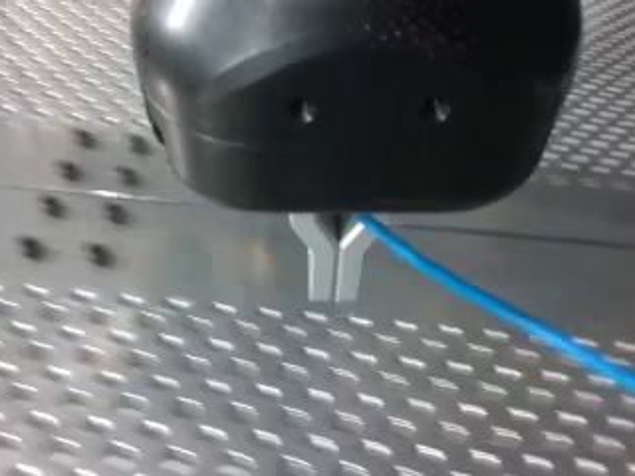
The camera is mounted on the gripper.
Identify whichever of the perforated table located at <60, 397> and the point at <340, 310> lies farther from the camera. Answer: The point at <340, 310>, it's more distant.
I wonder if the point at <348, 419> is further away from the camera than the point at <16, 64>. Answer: no
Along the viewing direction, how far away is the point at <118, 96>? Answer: I'd estimate 14.9 inches.
